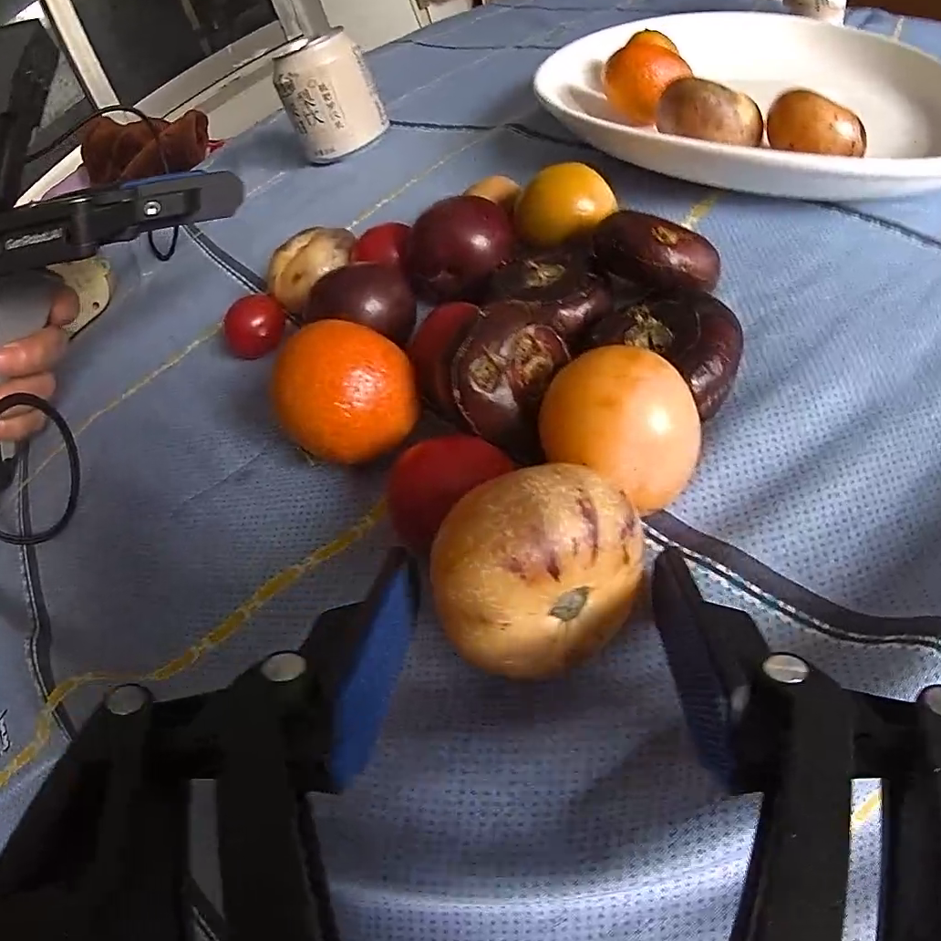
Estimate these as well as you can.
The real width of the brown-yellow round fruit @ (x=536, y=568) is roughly 4.2 centimeters.
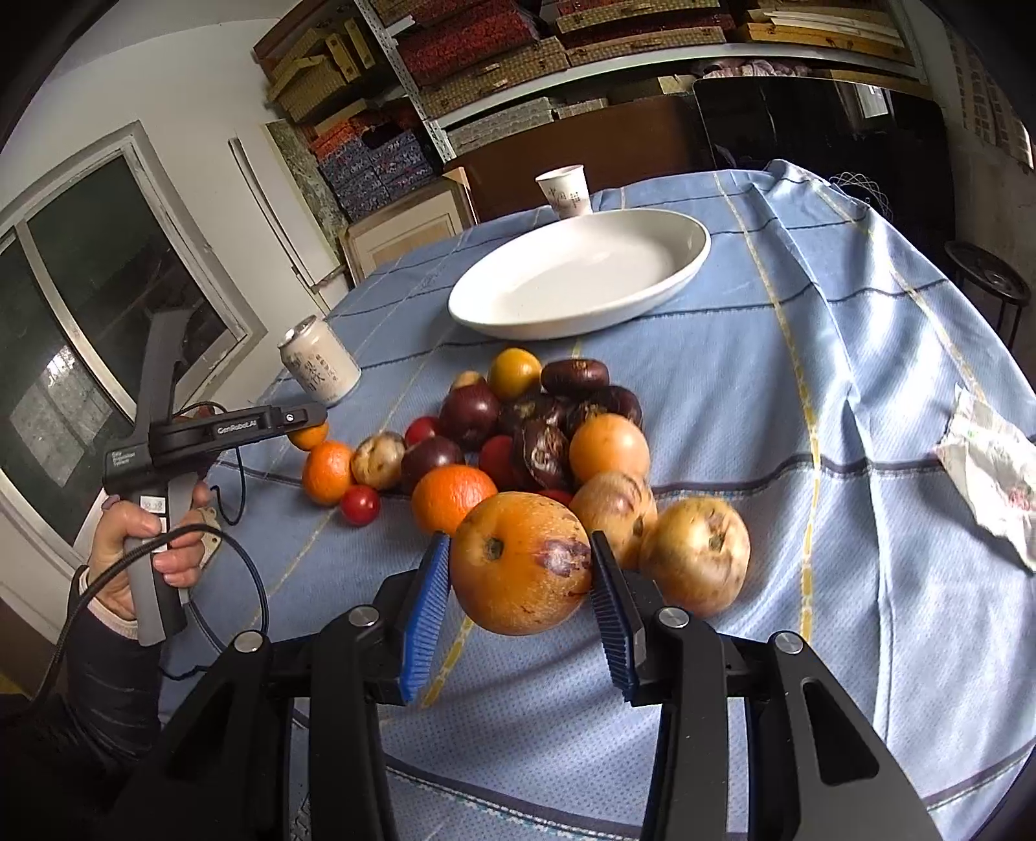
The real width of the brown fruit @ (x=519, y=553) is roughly 3.7 centimeters.
